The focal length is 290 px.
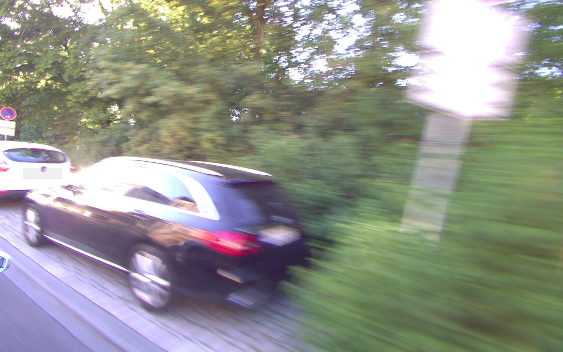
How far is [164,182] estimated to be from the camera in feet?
10.3

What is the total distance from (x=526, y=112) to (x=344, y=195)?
2316mm

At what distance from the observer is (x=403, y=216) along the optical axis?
3035 mm

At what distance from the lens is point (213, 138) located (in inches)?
230

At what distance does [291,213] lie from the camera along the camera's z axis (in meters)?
3.71

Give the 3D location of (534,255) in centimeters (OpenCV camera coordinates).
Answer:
(135, 37, 155)

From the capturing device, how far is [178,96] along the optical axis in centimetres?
542

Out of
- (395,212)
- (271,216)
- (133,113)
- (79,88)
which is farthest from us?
(79,88)

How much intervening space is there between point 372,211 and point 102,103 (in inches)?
530

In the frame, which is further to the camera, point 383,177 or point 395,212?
point 383,177

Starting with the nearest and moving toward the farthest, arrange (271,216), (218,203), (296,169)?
(218,203)
(271,216)
(296,169)

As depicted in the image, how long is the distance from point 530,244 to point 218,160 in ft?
17.1

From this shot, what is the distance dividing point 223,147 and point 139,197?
10.4 ft

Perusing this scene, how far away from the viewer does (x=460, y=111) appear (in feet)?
6.08

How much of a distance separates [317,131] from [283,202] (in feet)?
8.12

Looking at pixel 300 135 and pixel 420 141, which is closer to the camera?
pixel 420 141

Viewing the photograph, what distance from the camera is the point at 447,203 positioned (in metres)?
1.92

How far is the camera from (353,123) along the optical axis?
16.3ft

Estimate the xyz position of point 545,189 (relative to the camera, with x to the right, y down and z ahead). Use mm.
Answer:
(1560, 33, 1721)

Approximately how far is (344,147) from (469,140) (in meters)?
1.67

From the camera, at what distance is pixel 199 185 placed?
288 centimetres

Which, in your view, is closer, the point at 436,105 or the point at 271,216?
the point at 436,105

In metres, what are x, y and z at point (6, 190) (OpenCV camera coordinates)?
(-5.91, 0.14, 6.19)
